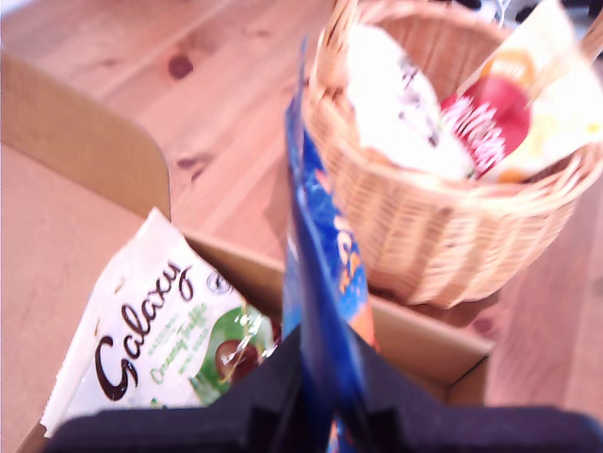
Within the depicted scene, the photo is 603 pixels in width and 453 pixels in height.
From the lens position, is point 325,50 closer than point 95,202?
Yes

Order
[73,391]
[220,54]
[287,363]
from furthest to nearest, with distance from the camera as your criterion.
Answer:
[220,54] → [73,391] → [287,363]

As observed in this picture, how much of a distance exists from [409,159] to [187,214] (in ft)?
0.636

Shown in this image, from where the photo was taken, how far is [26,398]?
259 millimetres

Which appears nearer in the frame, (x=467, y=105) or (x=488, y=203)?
(x=488, y=203)

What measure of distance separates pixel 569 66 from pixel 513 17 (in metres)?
2.160

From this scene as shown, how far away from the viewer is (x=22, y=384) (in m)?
0.263

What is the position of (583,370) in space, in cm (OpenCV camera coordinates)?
(19.4, 9.7, 30.0)

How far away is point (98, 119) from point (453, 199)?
19.4cm

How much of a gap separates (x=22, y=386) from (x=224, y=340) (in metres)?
0.134

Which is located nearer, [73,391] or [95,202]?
[73,391]

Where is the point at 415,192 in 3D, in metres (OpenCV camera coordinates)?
(0.056, -0.020, 0.222)

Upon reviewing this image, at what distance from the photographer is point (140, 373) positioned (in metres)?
0.221

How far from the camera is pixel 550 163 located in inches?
10.18

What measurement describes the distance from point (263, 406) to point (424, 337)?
0.185 metres

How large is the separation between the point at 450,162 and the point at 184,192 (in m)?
0.221

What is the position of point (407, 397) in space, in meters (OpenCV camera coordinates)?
(0.019, 0.031, 0.081)

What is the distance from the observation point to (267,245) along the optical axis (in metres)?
0.339

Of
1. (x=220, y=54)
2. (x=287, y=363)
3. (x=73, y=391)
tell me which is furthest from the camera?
(x=220, y=54)

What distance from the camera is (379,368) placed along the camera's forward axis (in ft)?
0.306

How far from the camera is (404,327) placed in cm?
24.4

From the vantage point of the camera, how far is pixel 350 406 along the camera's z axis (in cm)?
8.8

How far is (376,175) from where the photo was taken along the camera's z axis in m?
0.227
